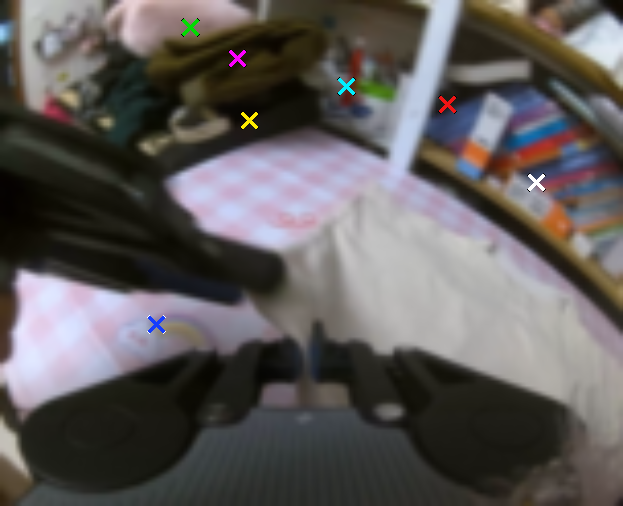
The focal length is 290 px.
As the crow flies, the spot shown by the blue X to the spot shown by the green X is fifty centimetres.
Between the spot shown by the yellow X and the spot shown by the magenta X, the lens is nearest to the spot shown by the magenta X.
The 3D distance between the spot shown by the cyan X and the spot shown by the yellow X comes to nineteen centimetres.
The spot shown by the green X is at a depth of thirty-six centimetres.
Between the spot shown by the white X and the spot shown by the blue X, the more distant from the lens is the spot shown by the white X.
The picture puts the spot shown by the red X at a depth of forty-one centimetres.
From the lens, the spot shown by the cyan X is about forty-five centimetres away.
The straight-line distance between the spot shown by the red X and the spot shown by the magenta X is thirty-six centimetres.
